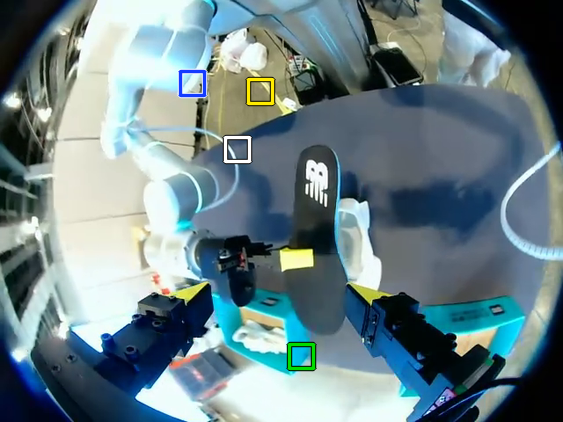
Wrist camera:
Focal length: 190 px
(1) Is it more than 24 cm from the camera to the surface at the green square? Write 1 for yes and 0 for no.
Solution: 1
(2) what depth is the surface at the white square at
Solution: I'd say 72.0 cm.
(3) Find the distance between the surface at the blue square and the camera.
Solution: Its depth is about 23.9 cm.
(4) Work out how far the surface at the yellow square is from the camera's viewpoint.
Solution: 156.5 cm.
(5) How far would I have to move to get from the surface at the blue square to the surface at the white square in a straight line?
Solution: My estimate is 48.4 cm.
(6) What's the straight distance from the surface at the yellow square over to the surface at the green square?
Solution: I'd say 206.0 cm.
